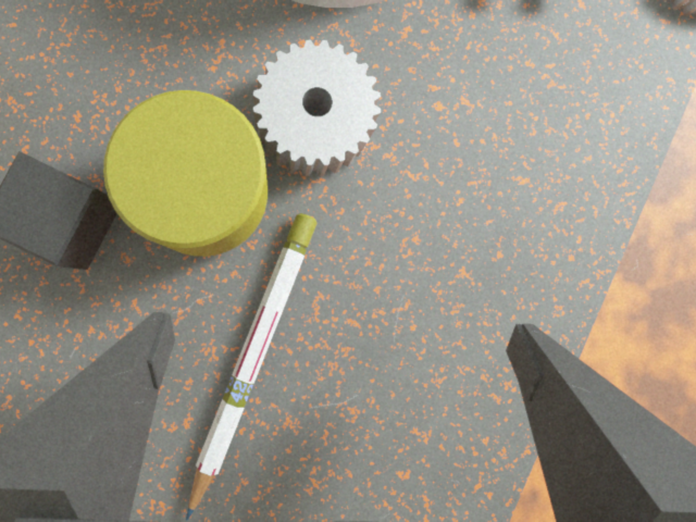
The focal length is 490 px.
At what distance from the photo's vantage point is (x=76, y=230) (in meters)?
0.15

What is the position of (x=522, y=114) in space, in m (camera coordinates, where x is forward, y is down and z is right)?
(0.199, -0.057, 0.067)

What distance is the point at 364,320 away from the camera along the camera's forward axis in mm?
185

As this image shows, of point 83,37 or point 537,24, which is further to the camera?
point 537,24

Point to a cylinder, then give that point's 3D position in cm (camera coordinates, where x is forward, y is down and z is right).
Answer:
(187, 173), at (14.1, -2.6, -4.7)

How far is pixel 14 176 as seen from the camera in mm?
144

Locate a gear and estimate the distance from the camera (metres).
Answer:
(323, 90), 0.171 metres

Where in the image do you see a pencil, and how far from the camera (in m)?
(251, 357), 0.170 m

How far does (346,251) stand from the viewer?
0.18 metres

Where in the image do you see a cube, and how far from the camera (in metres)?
[49,214], 0.145 metres

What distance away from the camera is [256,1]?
186 millimetres

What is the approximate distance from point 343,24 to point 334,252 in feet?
0.29

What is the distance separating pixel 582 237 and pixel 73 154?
194mm

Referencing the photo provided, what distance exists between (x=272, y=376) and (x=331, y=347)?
2.4 centimetres

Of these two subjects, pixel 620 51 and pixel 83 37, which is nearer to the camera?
pixel 83 37

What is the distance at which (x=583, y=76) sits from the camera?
203mm

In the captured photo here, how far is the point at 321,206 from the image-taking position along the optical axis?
0.18 m

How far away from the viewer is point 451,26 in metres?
0.20

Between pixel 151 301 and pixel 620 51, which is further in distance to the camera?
pixel 620 51

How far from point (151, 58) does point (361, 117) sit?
0.272ft

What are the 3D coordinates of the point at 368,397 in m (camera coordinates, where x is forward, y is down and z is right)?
(0.183, 0.050, 0.007)
